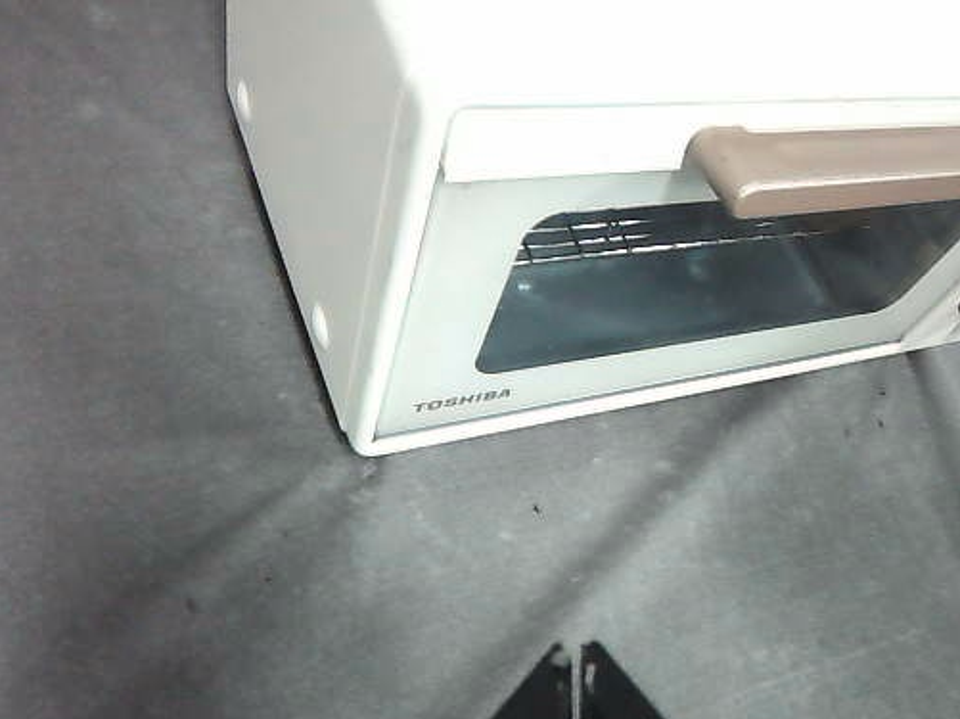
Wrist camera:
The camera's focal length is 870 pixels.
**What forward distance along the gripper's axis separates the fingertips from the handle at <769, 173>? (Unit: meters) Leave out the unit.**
0.139

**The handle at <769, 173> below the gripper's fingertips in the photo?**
no

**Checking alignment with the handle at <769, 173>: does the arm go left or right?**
right

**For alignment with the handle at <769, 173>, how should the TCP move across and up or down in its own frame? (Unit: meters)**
right by 0.053, up by 0.062

